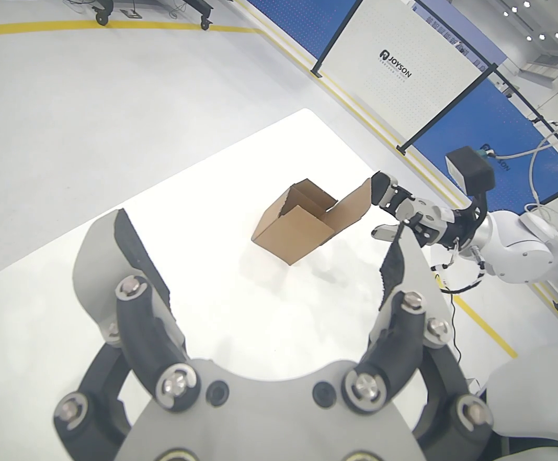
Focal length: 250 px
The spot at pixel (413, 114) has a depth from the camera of 273 cm.
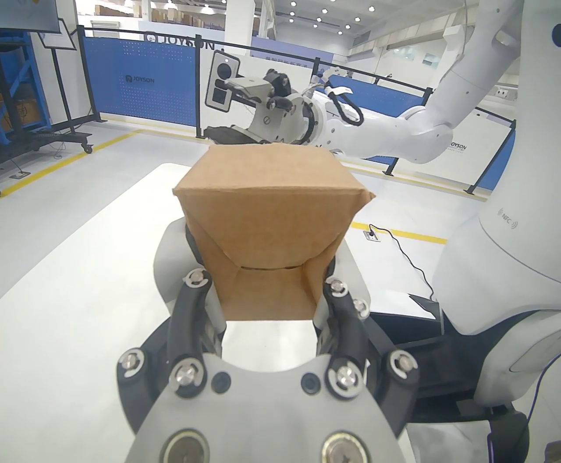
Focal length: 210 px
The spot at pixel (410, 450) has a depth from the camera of 24 cm.
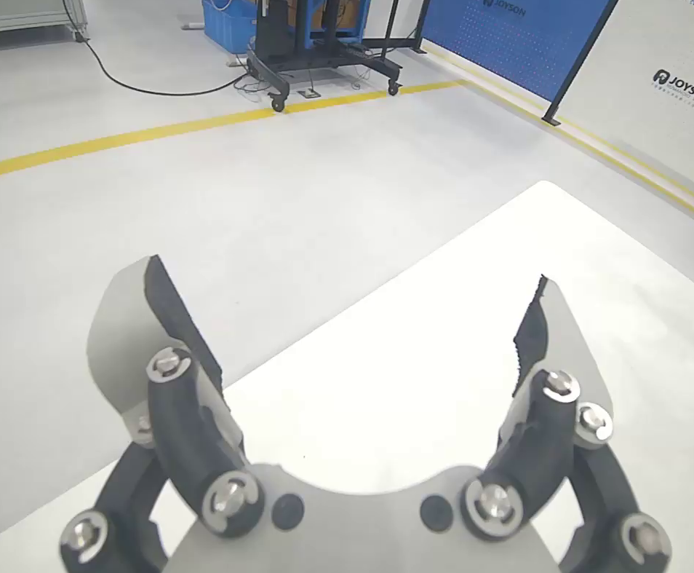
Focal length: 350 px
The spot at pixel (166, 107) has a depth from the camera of 175 cm.
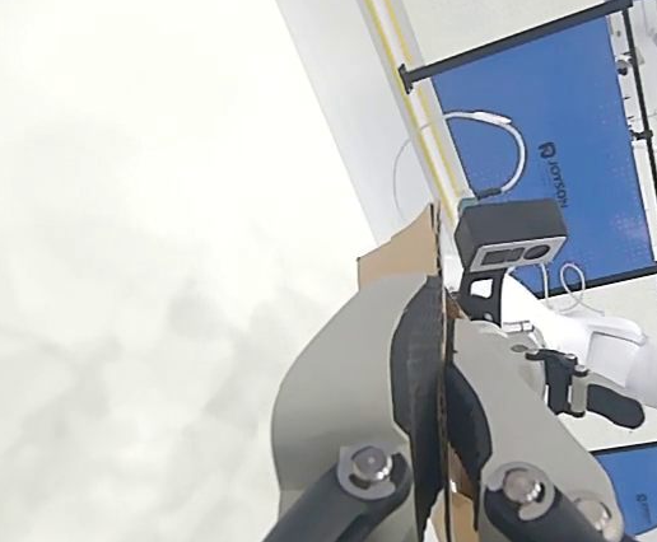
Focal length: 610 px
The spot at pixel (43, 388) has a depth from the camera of 39 cm.
